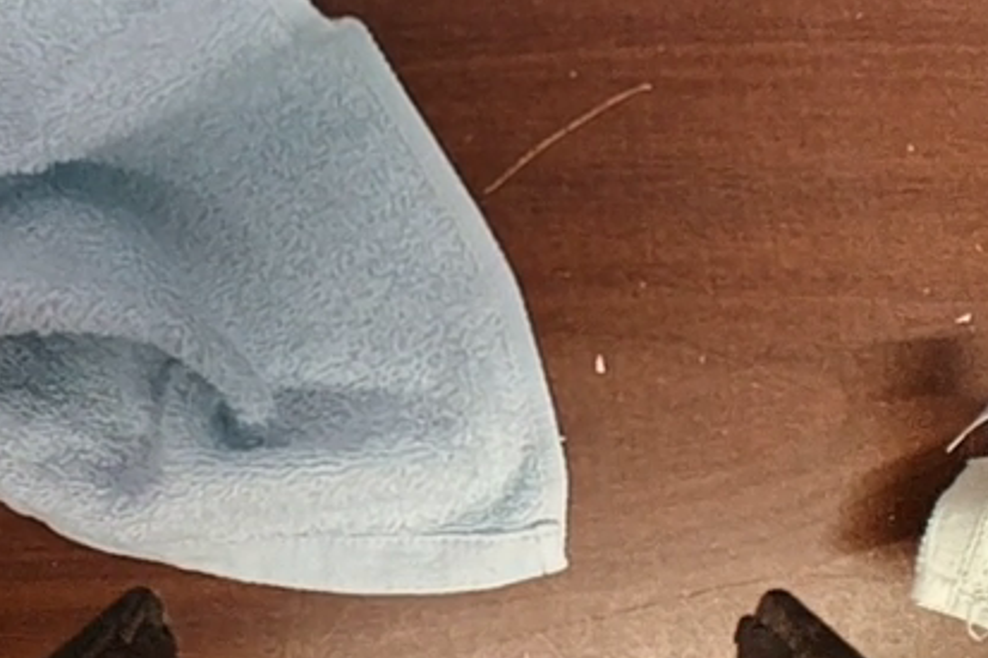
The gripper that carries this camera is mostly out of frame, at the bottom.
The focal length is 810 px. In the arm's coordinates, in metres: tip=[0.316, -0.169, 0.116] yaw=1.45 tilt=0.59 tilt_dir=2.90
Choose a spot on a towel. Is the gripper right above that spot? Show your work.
Towel: pixel (37, 178)
Going straight down, the gripper lands at: (425, 506)
Offset right in the picture ≈ -0.097 m
Offset up in the picture ≈ 0.077 m
Picture right, in the arm's axes = (cos(yaw), sin(yaw)) = (cos(1.45), sin(1.45)) = (0.121, 0.993)
Picture up, in the arm's axes = (-sin(yaw), cos(yaw)) = (-0.993, 0.121)
Move = offset right * picture right + offset up * picture up = -0.097 * (0.121, 0.993) + 0.077 * (-0.993, 0.121) = (-0.088, -0.087) m
Goal = tip + move = (0.316, -0.169) + (-0.088, -0.087) = (0.228, -0.256) m
Length of the move = sqrt((-0.088)^2 + (-0.087)^2) = 0.124 m
Lined up (within 0.02 m)? 0.124 >= 0.02, so no
